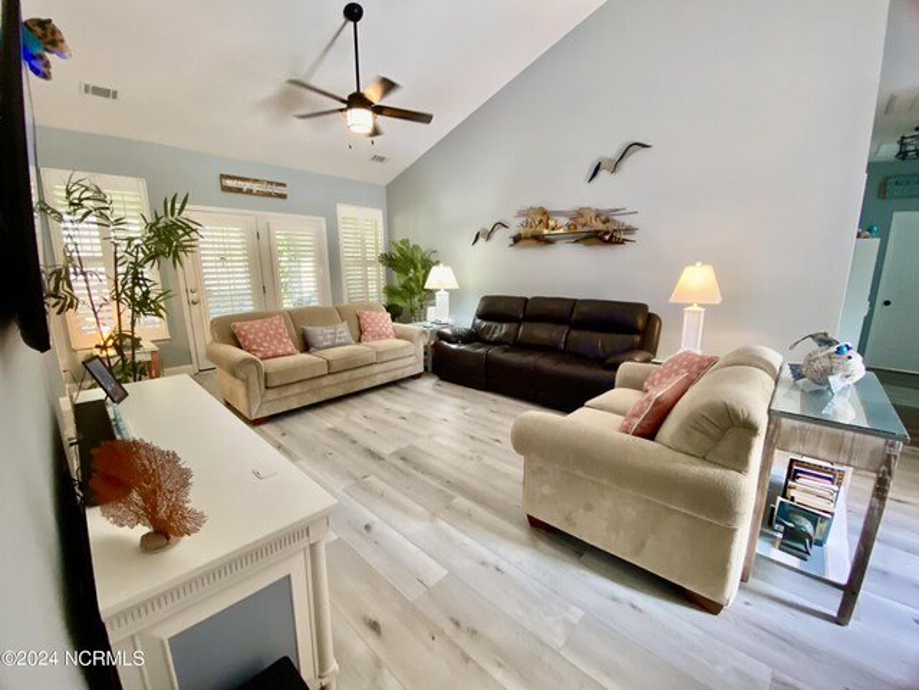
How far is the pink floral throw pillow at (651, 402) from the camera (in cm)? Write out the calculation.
Opposite edges: (684, 373), (638, 438)
Actual size ≈ 34.2 cm
Apparent size = √((684 − 638)² + (438 − 373)²) = 80 px
Focal length ≈ 390 px
Distance = focal length × actual size ÷ apparent size = 390 × 34.2 ÷ 80 = 166.7 cm
